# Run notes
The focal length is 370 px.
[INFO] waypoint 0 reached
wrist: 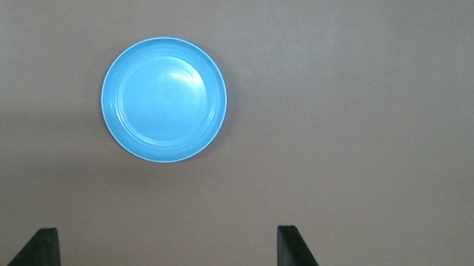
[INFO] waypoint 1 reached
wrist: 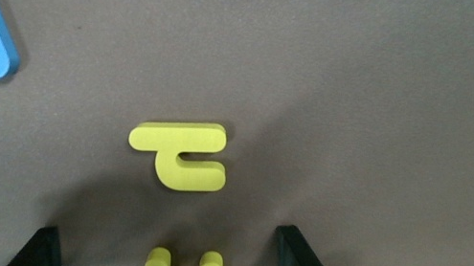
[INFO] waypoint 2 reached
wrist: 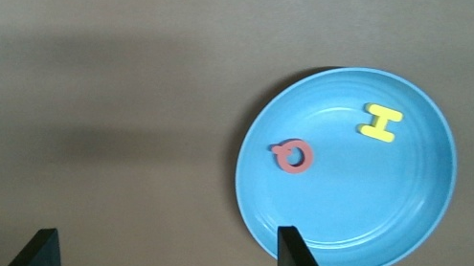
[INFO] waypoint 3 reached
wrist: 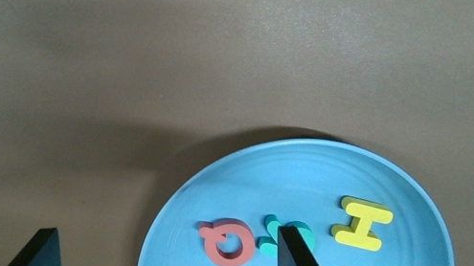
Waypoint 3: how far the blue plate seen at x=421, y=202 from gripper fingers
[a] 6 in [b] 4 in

a

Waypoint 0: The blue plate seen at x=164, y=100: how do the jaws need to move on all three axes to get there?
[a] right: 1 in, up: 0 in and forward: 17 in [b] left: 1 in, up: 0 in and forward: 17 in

b

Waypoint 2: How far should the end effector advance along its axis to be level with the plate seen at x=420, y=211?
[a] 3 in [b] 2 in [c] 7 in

c

